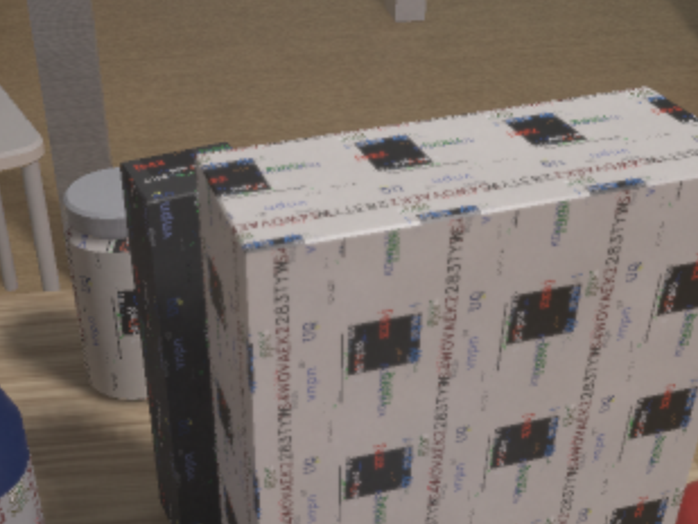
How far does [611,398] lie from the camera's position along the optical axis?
1.153ft

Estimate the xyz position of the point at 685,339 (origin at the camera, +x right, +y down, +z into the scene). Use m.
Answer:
(0.109, 0.026, 0.349)

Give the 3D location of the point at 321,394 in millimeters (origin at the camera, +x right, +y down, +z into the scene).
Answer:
(-8, 40, 308)

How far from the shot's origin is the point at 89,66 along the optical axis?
177.3 cm

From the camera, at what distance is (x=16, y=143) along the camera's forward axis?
1460mm

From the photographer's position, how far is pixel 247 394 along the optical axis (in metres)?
0.307

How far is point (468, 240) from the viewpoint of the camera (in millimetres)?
298

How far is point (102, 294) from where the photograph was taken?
1.694 ft

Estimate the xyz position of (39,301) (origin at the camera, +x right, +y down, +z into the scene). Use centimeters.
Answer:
(-20.1, 2.5, 64.5)

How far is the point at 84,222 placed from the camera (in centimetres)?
50.0

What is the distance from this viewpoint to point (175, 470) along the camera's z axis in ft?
1.426

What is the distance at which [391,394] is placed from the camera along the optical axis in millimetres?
318
